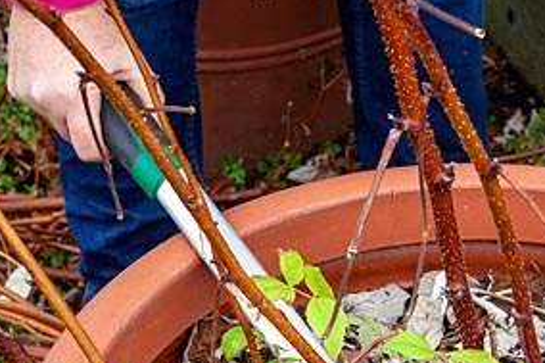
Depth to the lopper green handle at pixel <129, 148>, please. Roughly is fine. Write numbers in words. Five feet.
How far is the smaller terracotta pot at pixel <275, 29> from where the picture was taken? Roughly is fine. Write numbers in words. Seven feet.
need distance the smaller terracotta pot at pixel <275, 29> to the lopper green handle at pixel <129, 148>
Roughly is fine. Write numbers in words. Three feet.
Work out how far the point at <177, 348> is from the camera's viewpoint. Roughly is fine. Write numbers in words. Five feet.
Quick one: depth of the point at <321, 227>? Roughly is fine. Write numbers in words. Five feet.
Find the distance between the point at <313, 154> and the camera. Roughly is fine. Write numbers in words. Eight feet.
